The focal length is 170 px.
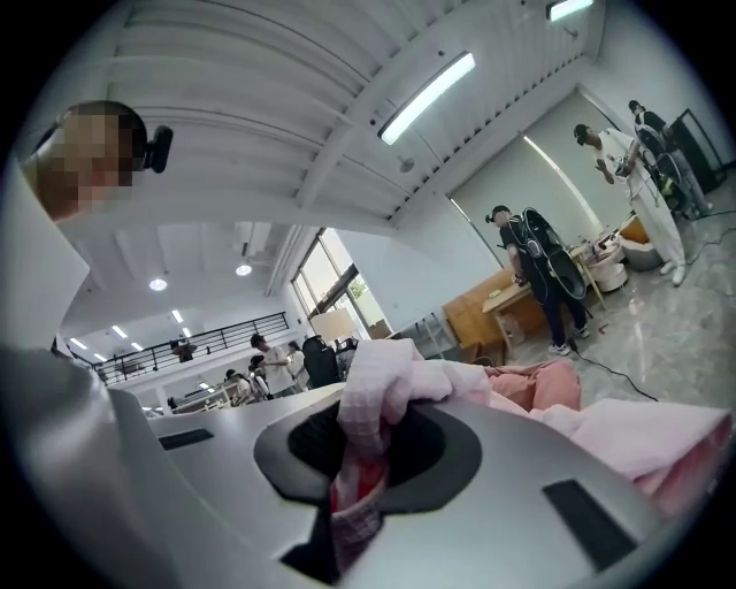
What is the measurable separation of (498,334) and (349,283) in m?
3.517

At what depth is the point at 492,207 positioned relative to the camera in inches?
88.66

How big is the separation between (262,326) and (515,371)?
6.184 m

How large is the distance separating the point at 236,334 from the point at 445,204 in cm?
632.1

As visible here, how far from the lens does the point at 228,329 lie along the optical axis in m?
4.308

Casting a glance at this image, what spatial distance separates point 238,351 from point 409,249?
546.9 centimetres

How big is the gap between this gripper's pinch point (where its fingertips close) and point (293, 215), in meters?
2.041

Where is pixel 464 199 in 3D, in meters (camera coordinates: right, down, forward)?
(1.517, -1.655, 2.486)

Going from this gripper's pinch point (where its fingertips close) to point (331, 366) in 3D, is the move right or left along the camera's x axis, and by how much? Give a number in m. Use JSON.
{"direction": "left", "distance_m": 0.403}

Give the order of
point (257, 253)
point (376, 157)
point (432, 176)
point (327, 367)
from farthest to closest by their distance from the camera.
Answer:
point (257, 253) → point (432, 176) → point (376, 157) → point (327, 367)

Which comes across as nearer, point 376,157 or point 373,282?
point 376,157

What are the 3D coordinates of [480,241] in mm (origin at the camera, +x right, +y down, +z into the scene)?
(1679, -904, 2411)

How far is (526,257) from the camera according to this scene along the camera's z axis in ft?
3.979

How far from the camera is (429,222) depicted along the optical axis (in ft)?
9.297

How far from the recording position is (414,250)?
3085 millimetres

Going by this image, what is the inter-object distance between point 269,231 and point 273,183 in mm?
3099

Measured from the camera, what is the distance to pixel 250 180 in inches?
50.84

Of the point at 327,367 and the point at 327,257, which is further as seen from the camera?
the point at 327,257

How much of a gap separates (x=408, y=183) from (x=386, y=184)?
0.454 metres

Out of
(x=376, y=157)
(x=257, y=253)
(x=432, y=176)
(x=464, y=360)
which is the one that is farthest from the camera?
(x=257, y=253)

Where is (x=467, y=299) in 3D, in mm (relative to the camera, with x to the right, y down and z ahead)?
(1510, 21, 2590)

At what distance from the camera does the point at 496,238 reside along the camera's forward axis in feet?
7.585

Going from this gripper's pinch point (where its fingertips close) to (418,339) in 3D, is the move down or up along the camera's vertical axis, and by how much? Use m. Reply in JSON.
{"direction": "down", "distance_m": 0.712}

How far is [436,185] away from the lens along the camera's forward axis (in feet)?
8.426

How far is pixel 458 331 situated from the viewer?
2725 millimetres

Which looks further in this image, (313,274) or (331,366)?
(313,274)

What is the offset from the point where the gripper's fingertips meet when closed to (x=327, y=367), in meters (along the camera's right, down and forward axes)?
(-0.436, 0.612, 1.465)
